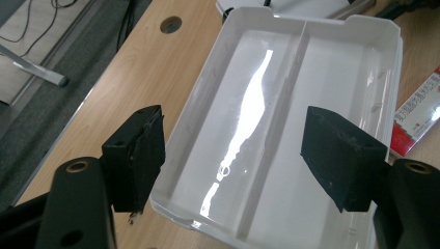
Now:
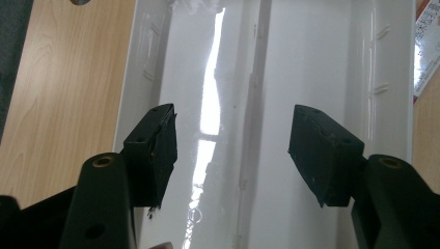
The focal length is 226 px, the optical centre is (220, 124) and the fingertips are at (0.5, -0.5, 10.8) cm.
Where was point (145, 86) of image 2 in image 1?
[211, 80]
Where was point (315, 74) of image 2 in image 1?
[331, 93]
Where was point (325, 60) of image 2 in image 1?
[339, 85]
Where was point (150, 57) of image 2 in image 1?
[220, 63]
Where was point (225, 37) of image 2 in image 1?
[273, 60]
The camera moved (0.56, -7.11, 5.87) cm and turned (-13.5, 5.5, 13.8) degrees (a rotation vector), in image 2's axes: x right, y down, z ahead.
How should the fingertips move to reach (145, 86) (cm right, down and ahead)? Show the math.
Match in image 1: (211, 80)
Lens distortion: small
Corrected for the turn = (211, 80) rotated by (13.5, -5.5, -13.8) degrees = (170, 27)
Disparity in y = 27 − 86 = -59 px
Pixels from centre = 27 − 124 = -97 px
Depth = (focal length × move down − pixels from centre × move ahead) / disparity = (226 × (-7.11) − (-97) × 5.87) / (-59) = (-1606.86 − (-569.39)) / (-59) = -1037.47 / (-59) = 17.6 cm
Right of the camera = (x − centre x) × depth / focal length = (145 − 220) × 17.6 / 226 = -5.8 cm
Down from the camera = (y − centre y) × depth / focal length = (86 − 124) × 17.6 / 226 = -3.0 cm
Offset = (right, down, depth) − fingertips = (-5.8, -3.0, 17.6) − (0.5, -0.5, 10.8) = (-6.3, -2.5, 6.8) cm
Would the fingertips close on that exact spot? no
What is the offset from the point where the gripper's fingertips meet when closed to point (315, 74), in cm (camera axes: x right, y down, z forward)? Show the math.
Match in image 1: (331, 93)
Lens distortion: small
Corrected for the turn = (331, 93) rotated by (13.5, -5.5, -13.8) degrees = (295, 14)
Disparity in y = 14 − 74 = -60 px
Pixels from centre = 14 − 124 = -110 px
Depth = (focal length × move down − pixels from centre × move ahead) / disparity = (226 × (-7.11) − (-110) × 5.87) / (-60) = (-1606.86 − (-645.7)) / (-60) = -961.16 / (-60) = 16.0 cm
Right of the camera = (x − centre x) × depth / focal length = (315 − 220) × 16.0 / 226 = 6.7 cm
Down from the camera = (y − centre y) × depth / focal length = (74 − 124) × 16.0 / 226 = -3.5 cm
Offset = (right, down, depth) − fingertips = (6.7, -3.5, 16.0) − (0.5, -0.5, 10.8) = (6.2, -3.0, 5.2) cm
Would the fingertips close on that exact spot? no
